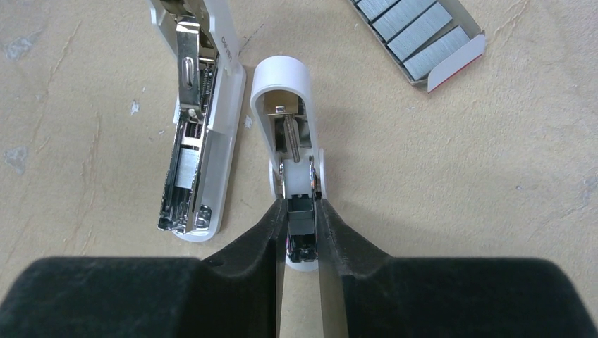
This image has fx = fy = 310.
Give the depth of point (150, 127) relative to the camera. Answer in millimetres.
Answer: 183
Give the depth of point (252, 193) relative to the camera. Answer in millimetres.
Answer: 177
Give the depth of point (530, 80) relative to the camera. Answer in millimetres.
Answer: 162
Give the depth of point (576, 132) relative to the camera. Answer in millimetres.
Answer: 160
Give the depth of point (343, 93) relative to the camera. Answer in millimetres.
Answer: 172
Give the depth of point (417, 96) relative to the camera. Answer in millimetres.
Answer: 168
